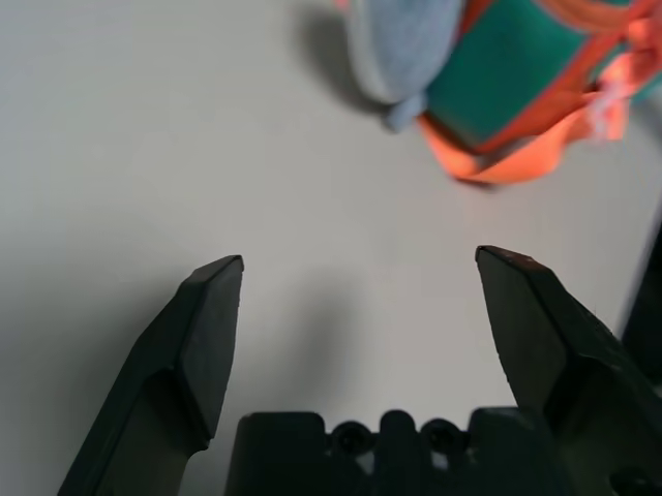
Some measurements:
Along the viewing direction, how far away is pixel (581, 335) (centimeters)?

That's 7.9 cm.

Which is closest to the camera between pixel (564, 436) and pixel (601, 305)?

Pixel (564, 436), by the look of it.

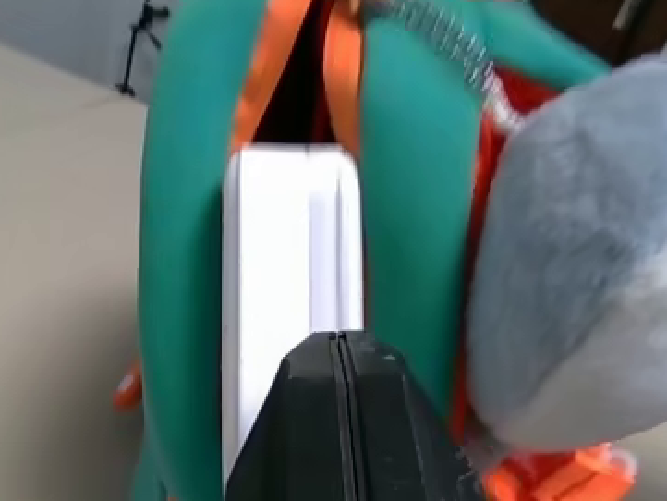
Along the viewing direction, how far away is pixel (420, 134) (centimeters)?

That's 17.4 cm.

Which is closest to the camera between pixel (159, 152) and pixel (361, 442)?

Pixel (361, 442), by the look of it.

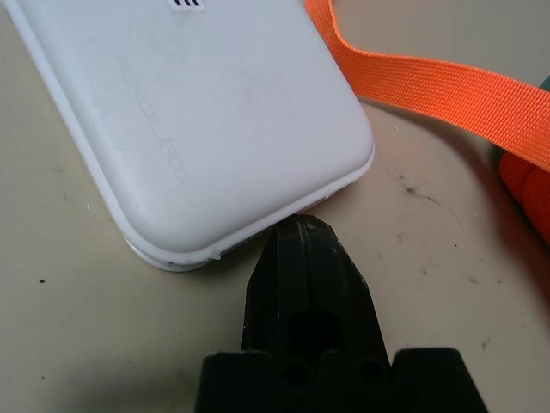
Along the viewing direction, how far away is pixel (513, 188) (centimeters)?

That's 16.2 cm.

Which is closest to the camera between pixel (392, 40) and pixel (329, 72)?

Pixel (329, 72), by the look of it.

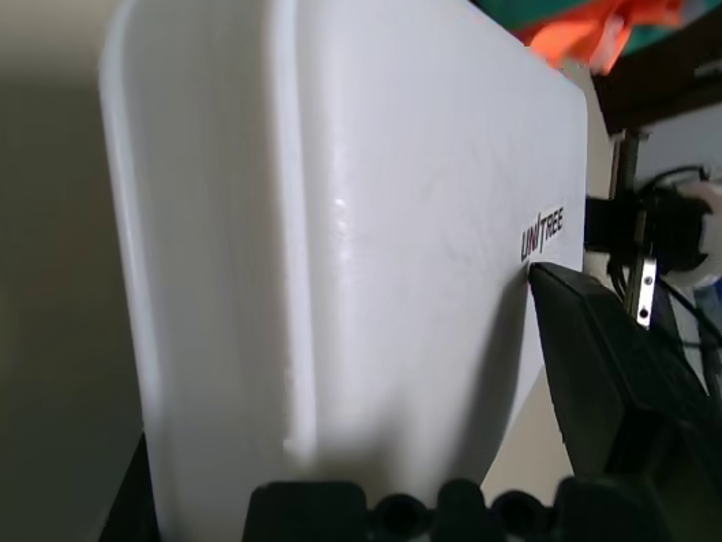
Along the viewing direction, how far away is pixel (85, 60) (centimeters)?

That's 12.2 cm.

